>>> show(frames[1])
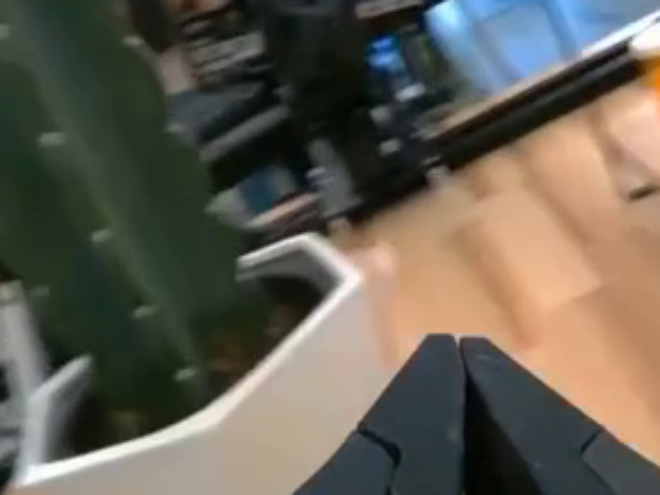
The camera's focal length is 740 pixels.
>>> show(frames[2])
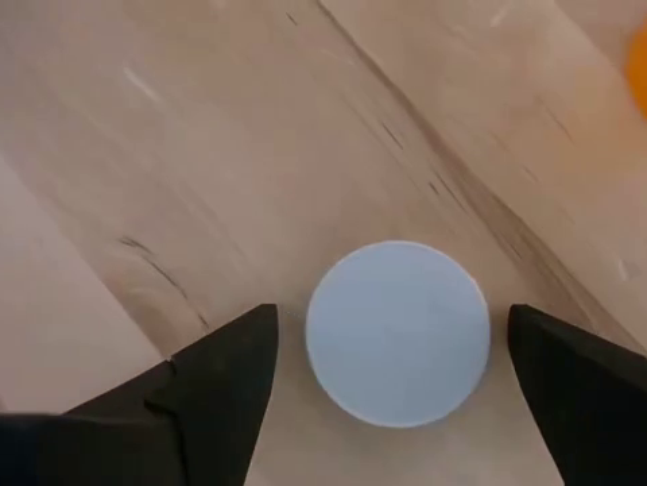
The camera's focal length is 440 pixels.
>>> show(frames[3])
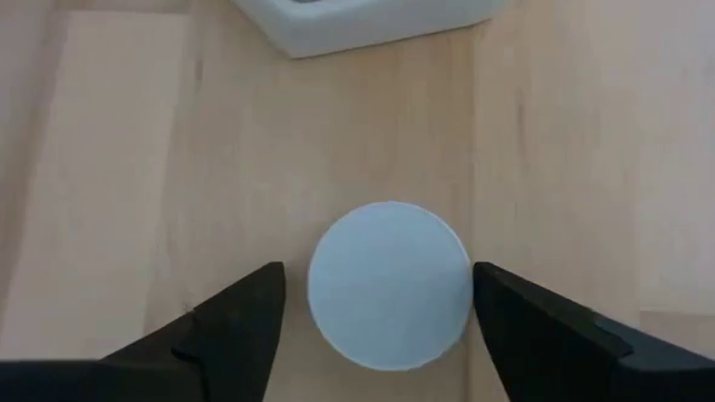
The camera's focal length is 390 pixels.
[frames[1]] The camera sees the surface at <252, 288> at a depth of 27 cm.
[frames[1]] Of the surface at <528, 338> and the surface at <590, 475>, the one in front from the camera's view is the surface at <590, 475>.
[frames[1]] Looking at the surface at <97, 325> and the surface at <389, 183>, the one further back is the surface at <389, 183>.
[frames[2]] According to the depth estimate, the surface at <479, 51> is 11 cm from the camera.
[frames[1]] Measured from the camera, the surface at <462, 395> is 8 cm away.
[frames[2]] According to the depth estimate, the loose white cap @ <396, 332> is 10 cm from the camera.
